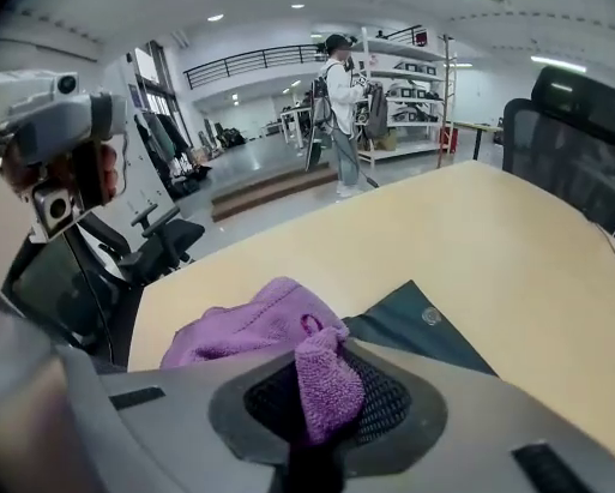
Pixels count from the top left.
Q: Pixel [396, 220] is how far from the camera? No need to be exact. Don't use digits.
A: One foot
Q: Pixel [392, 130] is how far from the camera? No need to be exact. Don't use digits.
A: Eight feet
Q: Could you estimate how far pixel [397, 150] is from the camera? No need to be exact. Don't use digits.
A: Nine feet
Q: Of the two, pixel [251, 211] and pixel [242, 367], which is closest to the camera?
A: Pixel [242, 367]
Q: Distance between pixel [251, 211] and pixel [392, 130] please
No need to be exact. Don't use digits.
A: Eight feet
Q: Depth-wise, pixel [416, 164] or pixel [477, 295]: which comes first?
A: Pixel [477, 295]
